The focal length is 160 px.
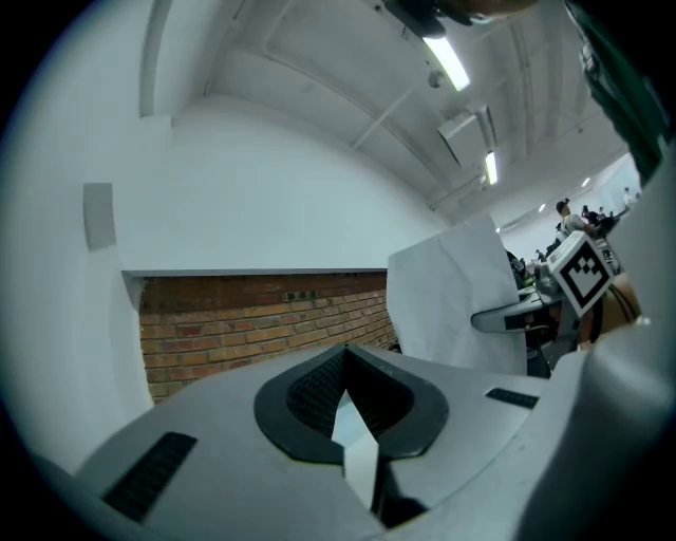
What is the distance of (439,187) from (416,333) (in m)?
3.618

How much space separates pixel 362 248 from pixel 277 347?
805 mm

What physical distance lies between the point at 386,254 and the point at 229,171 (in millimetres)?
1198

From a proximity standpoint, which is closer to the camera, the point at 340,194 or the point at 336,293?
the point at 336,293

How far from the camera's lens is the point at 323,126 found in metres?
1.443

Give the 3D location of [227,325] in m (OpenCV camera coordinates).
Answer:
(-0.503, 0.253, 0.603)

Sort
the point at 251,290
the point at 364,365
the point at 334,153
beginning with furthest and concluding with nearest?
the point at 334,153
the point at 251,290
the point at 364,365

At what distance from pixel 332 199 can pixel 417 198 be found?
7.281ft

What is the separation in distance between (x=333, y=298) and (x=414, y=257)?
80.2 centimetres

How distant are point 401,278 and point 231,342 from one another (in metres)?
0.740

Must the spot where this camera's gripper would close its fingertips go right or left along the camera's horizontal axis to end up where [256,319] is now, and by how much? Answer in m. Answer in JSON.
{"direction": "left", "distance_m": 0.410}

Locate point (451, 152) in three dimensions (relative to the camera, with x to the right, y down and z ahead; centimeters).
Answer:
(157.9, -166.6, 169.3)

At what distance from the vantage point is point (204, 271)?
51.6 centimetres

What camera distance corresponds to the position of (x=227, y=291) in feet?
2.144

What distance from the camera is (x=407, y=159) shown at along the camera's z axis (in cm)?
204.5

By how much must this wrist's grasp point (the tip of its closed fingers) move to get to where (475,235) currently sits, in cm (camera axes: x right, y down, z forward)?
(18.2, -10.2, 7.3)

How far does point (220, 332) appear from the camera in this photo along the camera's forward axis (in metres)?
0.575

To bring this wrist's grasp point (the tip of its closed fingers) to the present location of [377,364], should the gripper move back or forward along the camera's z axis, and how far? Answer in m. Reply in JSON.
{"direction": "back", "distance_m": 0.029}

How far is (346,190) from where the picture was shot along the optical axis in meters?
1.261

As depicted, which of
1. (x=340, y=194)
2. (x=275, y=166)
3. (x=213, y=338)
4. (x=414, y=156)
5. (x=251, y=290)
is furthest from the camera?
(x=414, y=156)

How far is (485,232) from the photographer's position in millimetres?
175

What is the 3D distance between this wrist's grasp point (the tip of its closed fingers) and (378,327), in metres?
1.115

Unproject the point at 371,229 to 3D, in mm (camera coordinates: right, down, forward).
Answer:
(249, -321, 1256)

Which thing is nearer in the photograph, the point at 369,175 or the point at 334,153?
the point at 334,153

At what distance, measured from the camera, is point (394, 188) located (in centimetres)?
200.9

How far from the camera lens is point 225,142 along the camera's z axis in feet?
2.337

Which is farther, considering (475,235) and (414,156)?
(414,156)
